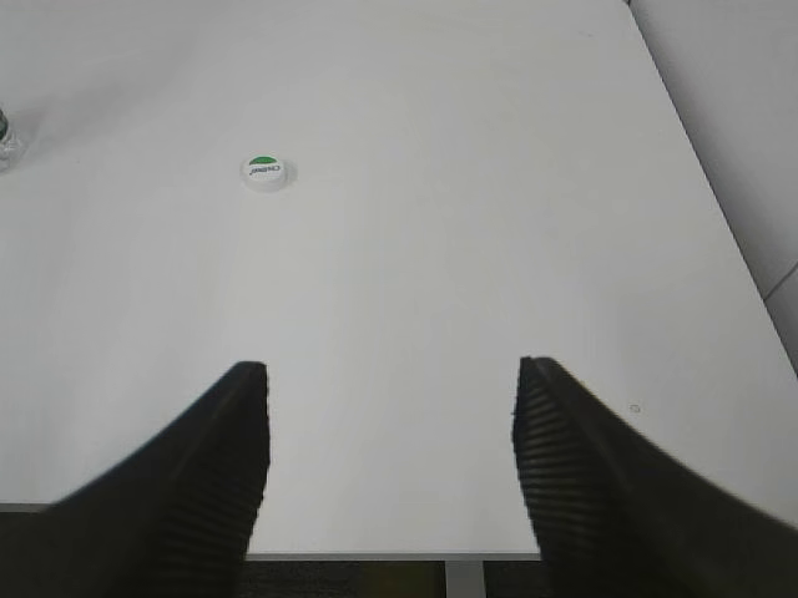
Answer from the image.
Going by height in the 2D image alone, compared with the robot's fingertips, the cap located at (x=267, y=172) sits higher.
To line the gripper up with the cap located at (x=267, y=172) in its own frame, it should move 10 centimeters to the left and 6 centimeters down.
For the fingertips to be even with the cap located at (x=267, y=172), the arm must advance 39 centimeters.
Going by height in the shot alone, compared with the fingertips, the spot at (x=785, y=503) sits lower.
